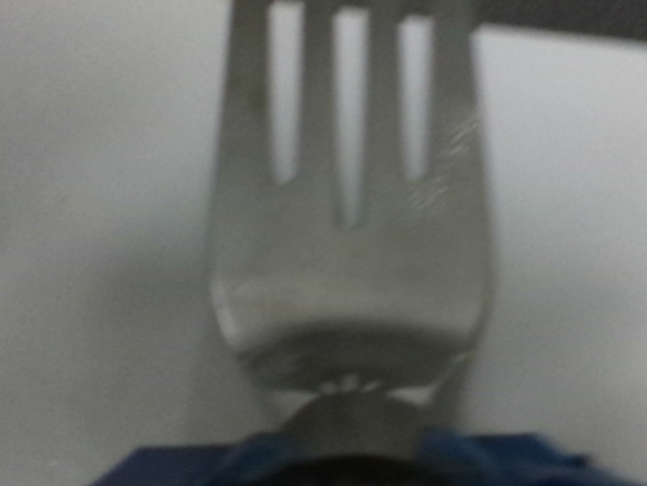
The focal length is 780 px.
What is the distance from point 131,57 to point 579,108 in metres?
0.076

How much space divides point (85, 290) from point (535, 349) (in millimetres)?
67

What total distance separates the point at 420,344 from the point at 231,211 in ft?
0.117

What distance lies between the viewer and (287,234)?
119mm

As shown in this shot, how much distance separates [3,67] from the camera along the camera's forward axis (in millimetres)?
134

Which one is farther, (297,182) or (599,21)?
(599,21)

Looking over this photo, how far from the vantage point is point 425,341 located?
11.2 cm

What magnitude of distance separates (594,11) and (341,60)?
229 mm

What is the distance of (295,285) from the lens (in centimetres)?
11.6

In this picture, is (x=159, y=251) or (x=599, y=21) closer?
(x=159, y=251)

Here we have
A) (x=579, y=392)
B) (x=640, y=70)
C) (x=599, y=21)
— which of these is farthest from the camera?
(x=599, y=21)

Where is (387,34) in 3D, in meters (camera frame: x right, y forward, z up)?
(0.011, 0.135, 0.036)

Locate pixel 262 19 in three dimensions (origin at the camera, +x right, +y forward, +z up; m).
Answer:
(-0.011, 0.136, 0.039)

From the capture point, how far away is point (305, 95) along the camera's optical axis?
0.129 metres

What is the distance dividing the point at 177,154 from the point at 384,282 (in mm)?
40

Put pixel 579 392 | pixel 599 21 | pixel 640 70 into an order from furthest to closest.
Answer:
pixel 599 21 > pixel 640 70 > pixel 579 392

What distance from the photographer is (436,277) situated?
116 mm

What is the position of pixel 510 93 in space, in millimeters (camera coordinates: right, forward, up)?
(32, 131, 25)

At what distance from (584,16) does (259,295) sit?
0.870 ft

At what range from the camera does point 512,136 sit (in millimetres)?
128

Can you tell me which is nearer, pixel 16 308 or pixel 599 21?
pixel 16 308

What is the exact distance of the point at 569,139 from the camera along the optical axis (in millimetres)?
127

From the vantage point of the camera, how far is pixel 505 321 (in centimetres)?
11.5
